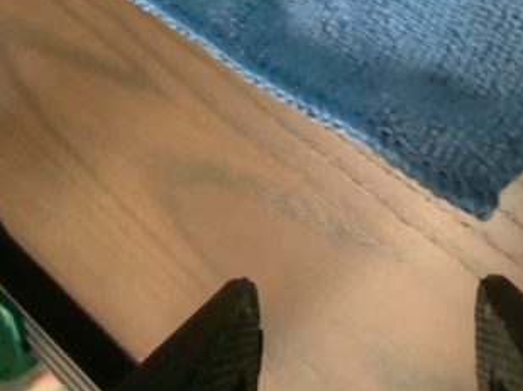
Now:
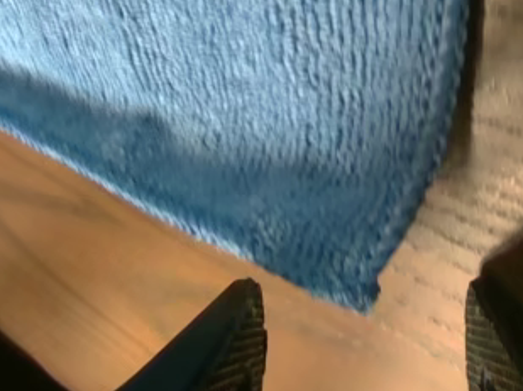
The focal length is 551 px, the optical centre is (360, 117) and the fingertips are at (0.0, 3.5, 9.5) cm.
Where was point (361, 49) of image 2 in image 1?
out of view
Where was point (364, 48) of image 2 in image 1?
out of view
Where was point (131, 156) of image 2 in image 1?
[241, 26]
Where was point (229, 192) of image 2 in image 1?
[351, 82]
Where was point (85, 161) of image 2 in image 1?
[188, 21]
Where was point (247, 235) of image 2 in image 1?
[377, 127]
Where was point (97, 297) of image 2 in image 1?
[105, 166]
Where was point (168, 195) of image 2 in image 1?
[283, 73]
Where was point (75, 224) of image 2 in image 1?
[109, 88]
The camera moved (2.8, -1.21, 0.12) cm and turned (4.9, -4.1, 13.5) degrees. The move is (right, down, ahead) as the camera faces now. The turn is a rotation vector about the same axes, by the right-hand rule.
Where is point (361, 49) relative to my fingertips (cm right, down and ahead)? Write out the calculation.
Match in image 1: out of view, so can't triangulate
Depth ≈ 7.8 cm
Right of the camera = (x - centre x) × depth / focal length = (361 - 360) × 7.8 / 551 = 0.0 cm
Down from the camera = (y - centre y) × depth / focal length = (49 - 117) × 7.8 / 551 = -1.0 cm
From the fingertips = (right, down, depth) - fingertips = (0.0, -1.0, 7.8) - (0.0, 3.5, 9.5) = (0.0, -4.5, -1.7) cm
Between the fingers? no
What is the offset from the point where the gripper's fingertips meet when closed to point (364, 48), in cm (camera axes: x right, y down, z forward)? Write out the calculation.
Match in image 1: out of view, so can't triangulate
Depth ≈ 7.8 cm
Right of the camera = (x - centre x) × depth / focal length = (364 - 360) × 7.8 / 551 = 0.1 cm
Down from the camera = (y - centre y) × depth / focal length = (48 - 117) × 7.8 / 551 = -1.0 cm
From the fingertips = (right, down, depth) - fingertips = (0.1, -1.0, 7.8) - (0.0, 3.5, 9.5) = (0.1, -4.5, -1.7) cm
Between the fingers? no
